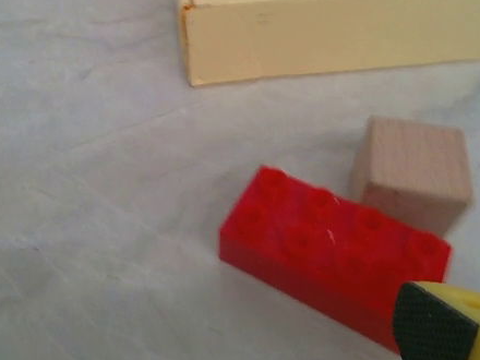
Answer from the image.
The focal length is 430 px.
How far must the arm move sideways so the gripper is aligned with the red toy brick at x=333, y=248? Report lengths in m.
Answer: right by 0.045 meters
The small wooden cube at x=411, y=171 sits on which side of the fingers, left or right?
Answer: right
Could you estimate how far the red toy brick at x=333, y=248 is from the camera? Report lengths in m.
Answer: 0.127 meters
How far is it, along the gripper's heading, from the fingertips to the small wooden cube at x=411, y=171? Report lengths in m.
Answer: 0.046 meters
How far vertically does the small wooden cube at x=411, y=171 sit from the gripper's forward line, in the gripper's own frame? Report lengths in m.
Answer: up by 0.008 meters
